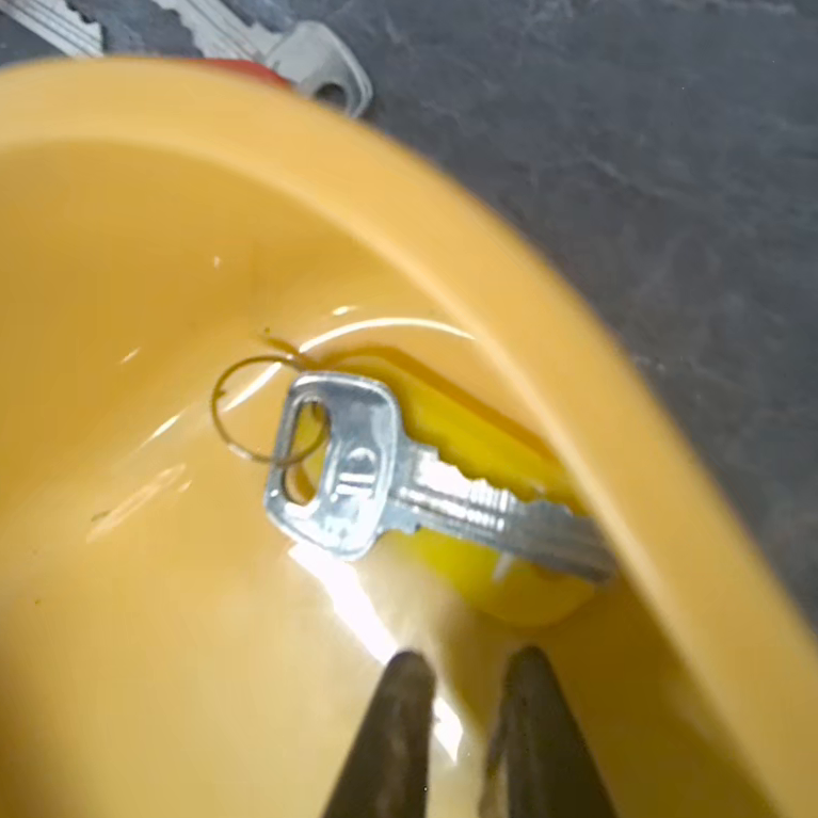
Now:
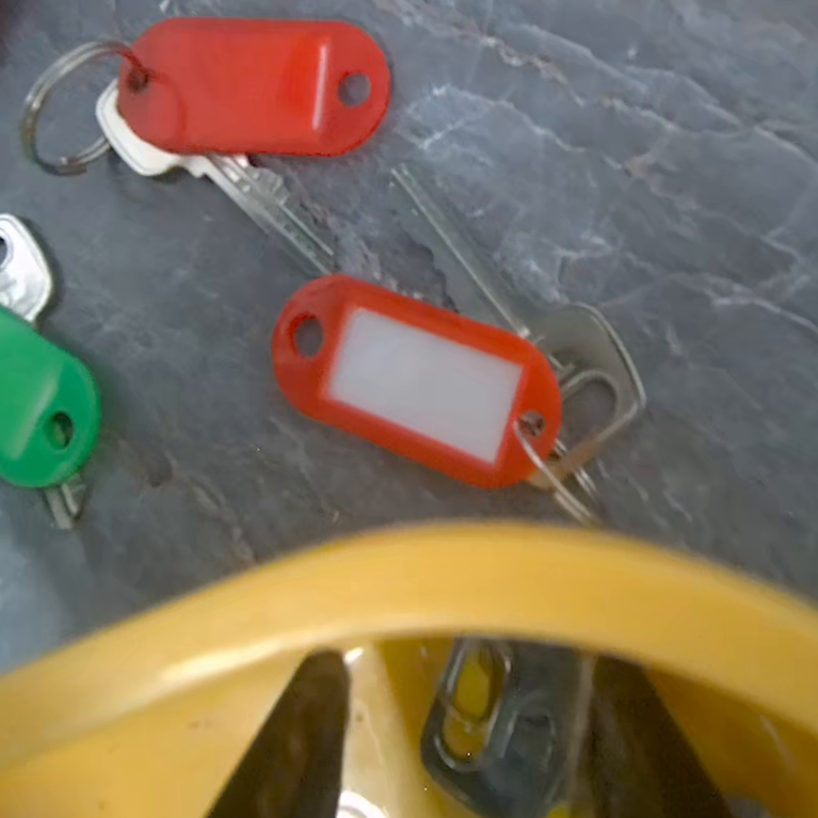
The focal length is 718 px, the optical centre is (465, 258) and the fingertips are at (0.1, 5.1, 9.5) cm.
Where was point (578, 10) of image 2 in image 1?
out of view
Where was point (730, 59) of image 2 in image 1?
out of view
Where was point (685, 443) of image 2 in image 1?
[414, 121]
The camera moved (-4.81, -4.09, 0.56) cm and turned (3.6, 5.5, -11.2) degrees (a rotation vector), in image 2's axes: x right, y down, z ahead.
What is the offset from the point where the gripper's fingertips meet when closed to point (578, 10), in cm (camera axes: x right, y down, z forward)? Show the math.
Same point in image 1: out of view, so can't triangulate
Depth: about 11.8 cm
Right of the camera: about 1.9 cm
Down from the camera: about -3.8 cm
Offset = (right, down, depth) - fingertips = (1.9, -3.8, 11.8) - (0.1, 5.1, 9.5) = (1.8, -8.9, 2.3) cm
Between the fingers? no
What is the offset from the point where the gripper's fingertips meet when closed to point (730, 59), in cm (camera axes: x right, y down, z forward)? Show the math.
Same point in image 1: out of view, so can't triangulate
Depth: about 11.3 cm
Right of the camera: about 4.2 cm
Down from the camera: about -2.9 cm
Offset = (right, down, depth) - fingertips = (4.2, -2.9, 11.3) - (0.1, 5.1, 9.5) = (4.1, -8.0, 1.8) cm
Between the fingers? no
